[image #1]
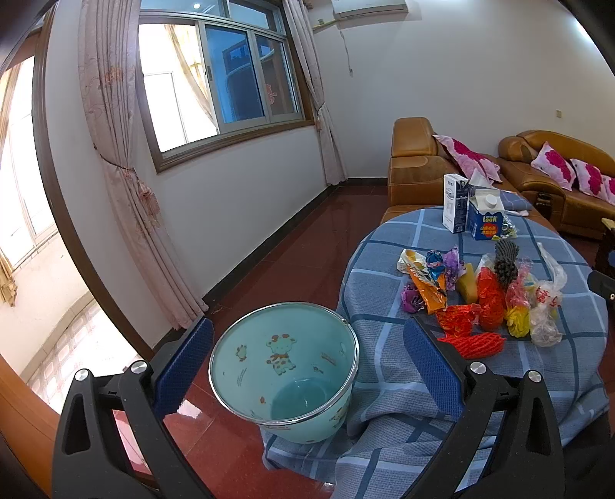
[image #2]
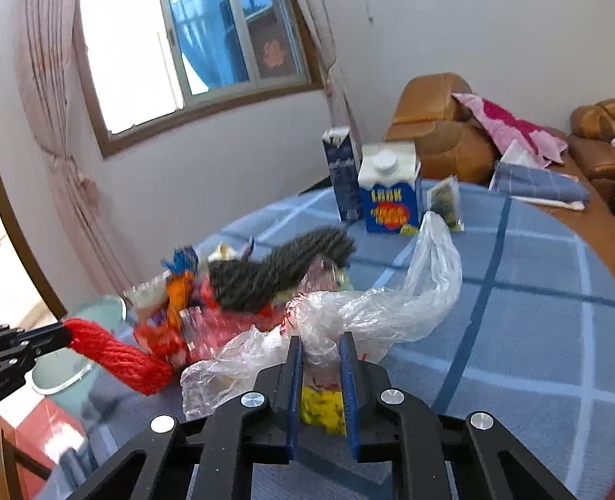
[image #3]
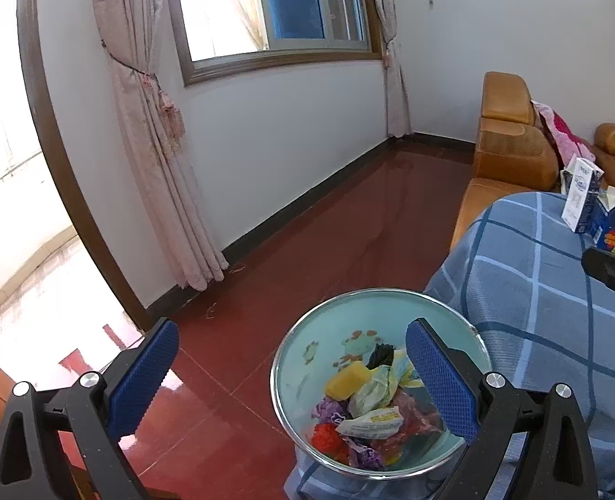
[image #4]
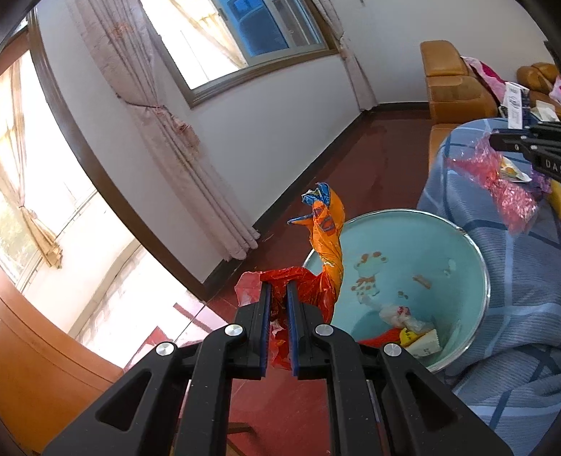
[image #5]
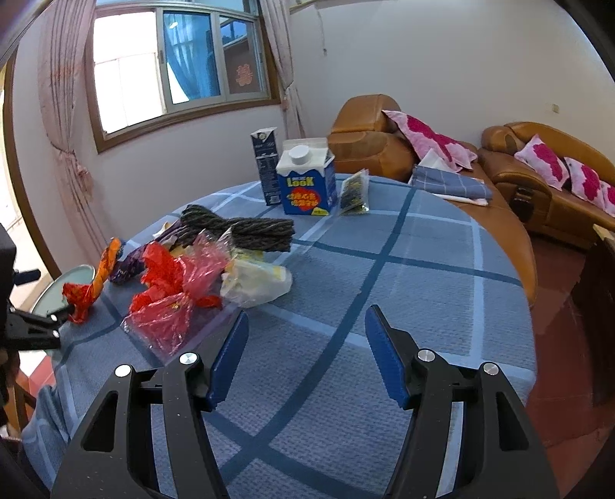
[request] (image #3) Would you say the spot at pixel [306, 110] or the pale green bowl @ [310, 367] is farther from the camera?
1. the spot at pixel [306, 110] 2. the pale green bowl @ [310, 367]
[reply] 1
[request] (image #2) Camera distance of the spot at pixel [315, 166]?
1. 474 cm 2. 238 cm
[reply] 2
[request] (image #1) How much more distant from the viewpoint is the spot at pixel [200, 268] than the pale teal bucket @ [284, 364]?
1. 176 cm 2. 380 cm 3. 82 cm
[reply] 3
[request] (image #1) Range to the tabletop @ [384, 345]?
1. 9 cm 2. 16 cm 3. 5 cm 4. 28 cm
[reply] 4
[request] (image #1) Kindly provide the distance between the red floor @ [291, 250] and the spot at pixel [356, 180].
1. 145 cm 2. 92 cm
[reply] 1
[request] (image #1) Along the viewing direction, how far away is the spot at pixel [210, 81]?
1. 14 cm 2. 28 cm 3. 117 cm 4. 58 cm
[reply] 3
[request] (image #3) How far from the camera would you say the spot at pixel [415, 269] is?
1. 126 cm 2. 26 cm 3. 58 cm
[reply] 1
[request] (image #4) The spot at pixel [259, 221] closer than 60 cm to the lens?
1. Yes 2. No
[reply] 2
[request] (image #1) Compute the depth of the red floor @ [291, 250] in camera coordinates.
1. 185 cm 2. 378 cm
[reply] 1
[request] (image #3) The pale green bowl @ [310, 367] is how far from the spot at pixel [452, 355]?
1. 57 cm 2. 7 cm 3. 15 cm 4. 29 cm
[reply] 4
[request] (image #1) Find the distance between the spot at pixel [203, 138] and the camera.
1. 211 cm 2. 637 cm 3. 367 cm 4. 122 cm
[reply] 4
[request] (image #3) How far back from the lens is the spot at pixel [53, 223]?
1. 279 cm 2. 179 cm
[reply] 2
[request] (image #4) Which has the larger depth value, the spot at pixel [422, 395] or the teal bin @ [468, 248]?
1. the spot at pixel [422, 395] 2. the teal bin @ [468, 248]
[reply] 2
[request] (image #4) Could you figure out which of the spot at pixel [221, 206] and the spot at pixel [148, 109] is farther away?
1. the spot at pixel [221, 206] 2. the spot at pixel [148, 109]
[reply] 1
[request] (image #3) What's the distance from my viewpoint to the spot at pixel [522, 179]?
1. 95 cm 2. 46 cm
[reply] 1
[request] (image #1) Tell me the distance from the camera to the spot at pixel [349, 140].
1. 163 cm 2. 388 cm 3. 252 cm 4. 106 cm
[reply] 3
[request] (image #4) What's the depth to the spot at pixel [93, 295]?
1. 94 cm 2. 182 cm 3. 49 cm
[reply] 2
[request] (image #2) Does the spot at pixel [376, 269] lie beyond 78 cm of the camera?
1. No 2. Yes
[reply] 1
